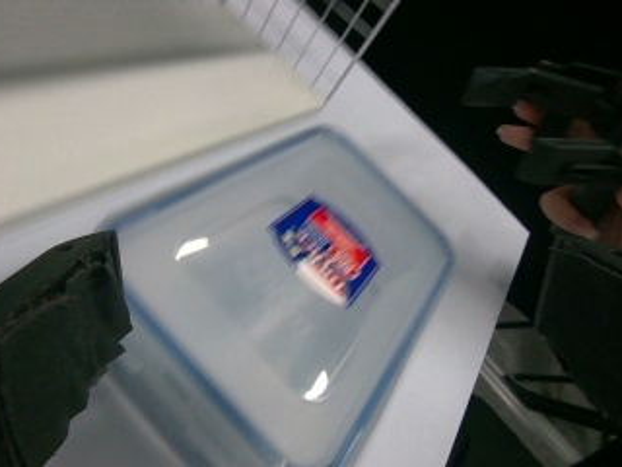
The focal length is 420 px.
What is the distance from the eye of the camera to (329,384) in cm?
24.2

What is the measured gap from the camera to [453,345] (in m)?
0.32

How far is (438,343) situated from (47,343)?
0.29m

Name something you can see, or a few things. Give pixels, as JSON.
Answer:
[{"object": "container", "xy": [298, 292]}]

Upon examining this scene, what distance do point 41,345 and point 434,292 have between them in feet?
1.06

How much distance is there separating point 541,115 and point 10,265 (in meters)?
0.33

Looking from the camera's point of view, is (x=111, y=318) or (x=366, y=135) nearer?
(x=111, y=318)

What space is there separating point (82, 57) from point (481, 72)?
0.26 metres

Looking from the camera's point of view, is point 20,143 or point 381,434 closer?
point 20,143

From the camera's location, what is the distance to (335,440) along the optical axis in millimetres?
223

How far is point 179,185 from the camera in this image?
0.27 metres

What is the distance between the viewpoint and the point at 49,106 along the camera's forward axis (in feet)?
0.75

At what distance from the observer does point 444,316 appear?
0.34 metres

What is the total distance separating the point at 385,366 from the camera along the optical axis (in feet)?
0.90

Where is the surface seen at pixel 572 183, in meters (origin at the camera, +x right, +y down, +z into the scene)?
(0.136, -0.026, 0.226)

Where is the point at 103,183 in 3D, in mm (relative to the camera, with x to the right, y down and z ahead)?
(-114, -27, 226)

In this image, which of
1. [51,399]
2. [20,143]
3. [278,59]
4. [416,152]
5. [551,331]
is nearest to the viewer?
[51,399]

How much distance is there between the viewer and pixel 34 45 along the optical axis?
24.6cm
